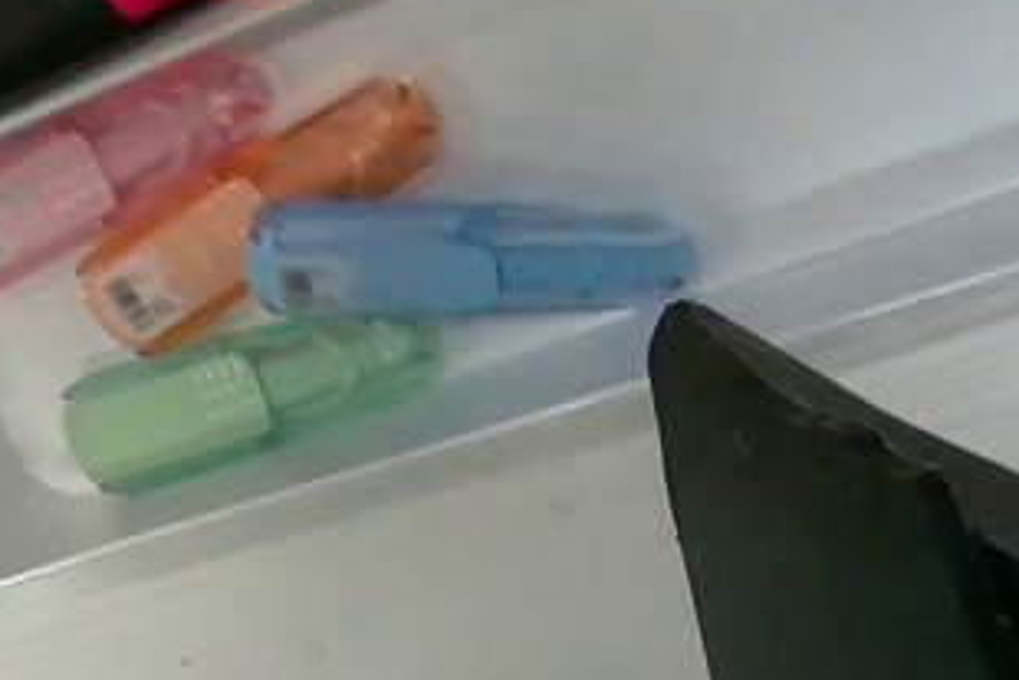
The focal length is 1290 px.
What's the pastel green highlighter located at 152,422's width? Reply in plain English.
The pastel green highlighter located at 152,422 has a width of 2.4 cm.

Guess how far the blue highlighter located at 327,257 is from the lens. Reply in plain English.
The camera's distance to the blue highlighter located at 327,257 comes out to 25.4 cm.

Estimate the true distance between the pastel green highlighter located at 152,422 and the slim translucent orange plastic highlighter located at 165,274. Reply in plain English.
The straight-line distance between the pastel green highlighter located at 152,422 and the slim translucent orange plastic highlighter located at 165,274 is 3.3 cm.

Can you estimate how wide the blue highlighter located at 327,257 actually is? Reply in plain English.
The blue highlighter located at 327,257 is roughly 2.1 cm across.

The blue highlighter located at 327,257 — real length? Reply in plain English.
The longest measurement of the blue highlighter located at 327,257 is around 8.6 cm.

